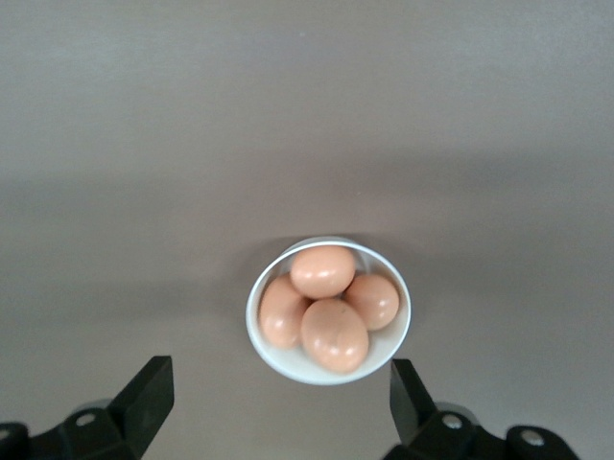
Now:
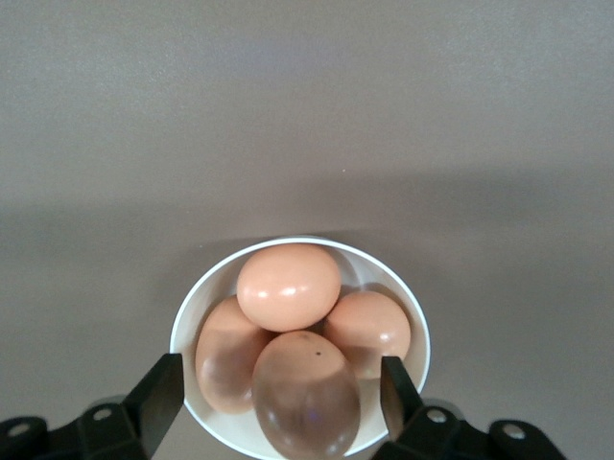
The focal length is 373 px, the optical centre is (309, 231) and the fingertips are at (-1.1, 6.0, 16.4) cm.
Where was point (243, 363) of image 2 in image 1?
[294, 317]
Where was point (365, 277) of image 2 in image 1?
[370, 264]
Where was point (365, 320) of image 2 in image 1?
[370, 293]
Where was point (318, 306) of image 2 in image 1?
[341, 283]
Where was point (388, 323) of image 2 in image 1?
[384, 295]
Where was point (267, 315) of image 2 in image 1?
[309, 289]
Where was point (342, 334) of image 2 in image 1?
[355, 300]
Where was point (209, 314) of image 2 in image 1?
[268, 287]
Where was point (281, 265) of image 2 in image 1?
[319, 258]
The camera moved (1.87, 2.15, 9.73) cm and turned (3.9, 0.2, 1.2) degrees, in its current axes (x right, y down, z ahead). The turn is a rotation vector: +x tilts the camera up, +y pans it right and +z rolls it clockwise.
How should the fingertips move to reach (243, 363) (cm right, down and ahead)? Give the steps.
Same point in image 1: (294, 317)
Lens distortion: small
Without the rotation = (294, 317) rotated by (-3.9, -0.2, -1.2) degrees = (295, 345)
Parallax in x = 295 − 243 = 52 px
Pixels from centre = 295 − 309 = -14 px
Depth = (focal length × move right − pixels from centre × move ahead) / parallax = (373 × 1.87 − (-14) × 9.73) / 52 = (697.51 − (-136.22)) / 52 = 833.73 / 52 = 16.0 cm
Right of the camera = (x − centre x) × depth / focal length = (243 − 309) × 16.0 / 373 = -2.8 cm
Down from the camera = (y − centre y) × depth / focal length = (363 − 231) × 16.0 / 373 = 5.7 cm
Offset = (right, down, depth) − fingertips = (-2.8, 5.7, 16.0) − (-1.1, 6.0, 16.4) = (-1.7, -0.3, -0.4) cm
Between the fingers? yes
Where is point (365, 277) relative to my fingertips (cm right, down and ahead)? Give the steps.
Same point in image 1: (370, 264)
Lens distortion: small, but the point shifts too little to triangulate reliably
Estimated depth ≈ 19.3 cm
Right of the camera = (x − centre x) × depth / focal length = (365 − 309) × 19.3 / 373 = 2.9 cm
Down from the camera = (y − centre y) × depth / focal length = (277 − 231) × 19.3 / 373 = 2.4 cm
Offset = (right, down, depth) − fingertips = (2.9, 2.4, 19.3) − (-1.1, 6.0, 16.4) = (4.0, -3.6, 2.9) cm
Between the fingers? no
